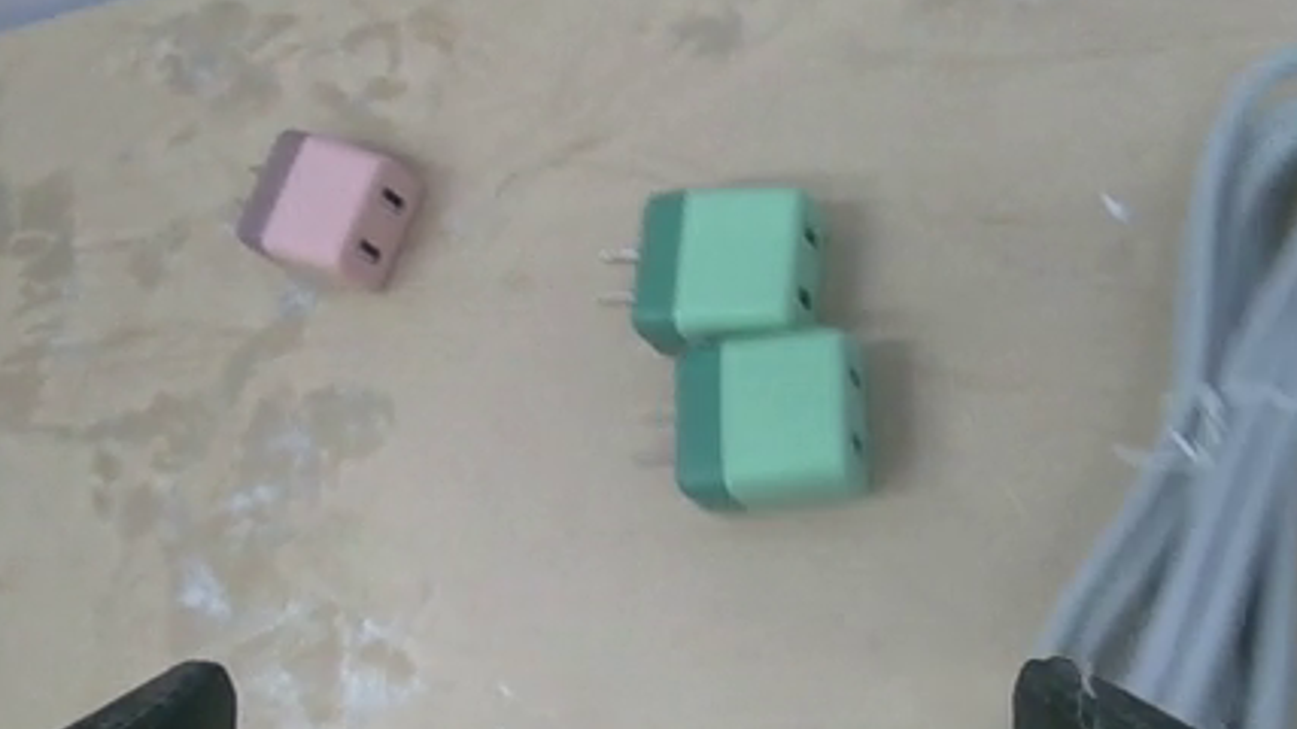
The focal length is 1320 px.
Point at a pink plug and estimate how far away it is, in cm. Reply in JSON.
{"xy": [332, 208], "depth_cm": 40.9}
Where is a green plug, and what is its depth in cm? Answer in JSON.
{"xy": [724, 284], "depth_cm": 34.4}
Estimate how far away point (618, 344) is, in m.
0.386
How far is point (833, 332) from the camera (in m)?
0.334
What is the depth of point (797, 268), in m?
0.341
